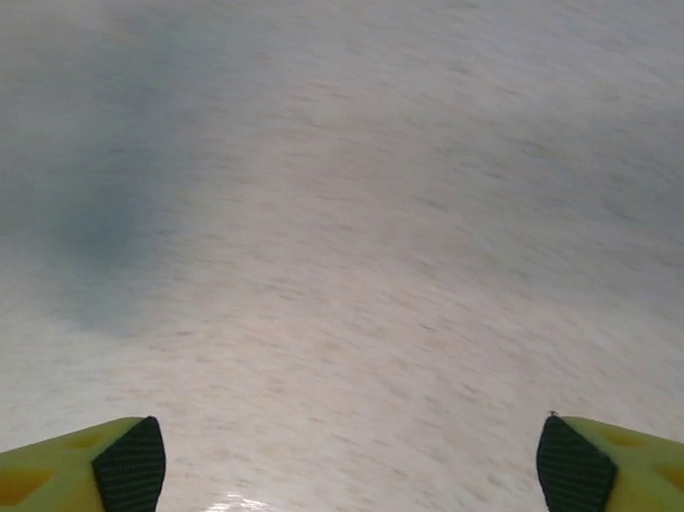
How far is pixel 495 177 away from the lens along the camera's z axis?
0.838 feet

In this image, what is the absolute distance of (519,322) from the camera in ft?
0.768

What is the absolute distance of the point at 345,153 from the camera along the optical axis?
0.960 feet

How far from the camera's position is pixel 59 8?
439 mm

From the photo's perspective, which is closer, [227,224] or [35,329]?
[227,224]

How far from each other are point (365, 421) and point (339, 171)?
148 mm

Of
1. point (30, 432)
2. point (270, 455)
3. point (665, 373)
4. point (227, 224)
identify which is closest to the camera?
point (665, 373)

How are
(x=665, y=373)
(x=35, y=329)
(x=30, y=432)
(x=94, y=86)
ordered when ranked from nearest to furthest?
(x=665, y=373) < (x=30, y=432) < (x=35, y=329) < (x=94, y=86)

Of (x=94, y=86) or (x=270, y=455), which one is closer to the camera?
(x=270, y=455)

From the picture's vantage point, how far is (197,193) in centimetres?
32.8

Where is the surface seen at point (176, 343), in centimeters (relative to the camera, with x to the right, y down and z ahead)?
(-10.8, 5.8, 30.6)

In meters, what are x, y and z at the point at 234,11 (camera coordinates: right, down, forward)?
(-0.081, -0.185, 0.356)

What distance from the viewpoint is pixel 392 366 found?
0.252m

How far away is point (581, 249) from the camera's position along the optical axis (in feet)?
0.760

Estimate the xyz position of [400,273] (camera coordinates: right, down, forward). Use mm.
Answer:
(33, 10, 262)

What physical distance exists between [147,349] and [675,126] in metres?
0.331

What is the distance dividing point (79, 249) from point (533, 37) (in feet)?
1.129

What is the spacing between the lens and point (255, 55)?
33.8 centimetres

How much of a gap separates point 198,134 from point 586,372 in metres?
0.289

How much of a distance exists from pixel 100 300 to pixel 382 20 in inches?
10.86

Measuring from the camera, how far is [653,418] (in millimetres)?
205

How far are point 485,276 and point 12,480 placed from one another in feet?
0.711

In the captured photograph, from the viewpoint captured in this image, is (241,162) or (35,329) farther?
(35,329)
